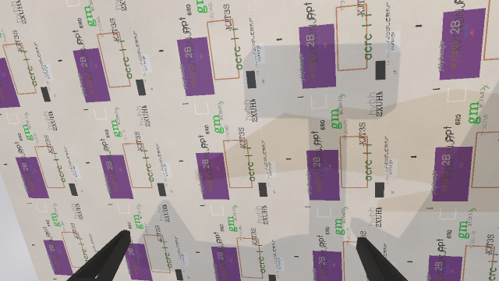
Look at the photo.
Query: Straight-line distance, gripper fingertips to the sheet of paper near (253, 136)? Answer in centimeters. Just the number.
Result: 4.7
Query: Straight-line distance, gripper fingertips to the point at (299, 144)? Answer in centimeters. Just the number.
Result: 4.8
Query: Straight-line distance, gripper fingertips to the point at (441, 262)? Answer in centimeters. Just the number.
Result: 9.5
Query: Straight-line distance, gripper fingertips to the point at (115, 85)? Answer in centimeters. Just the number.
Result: 9.4
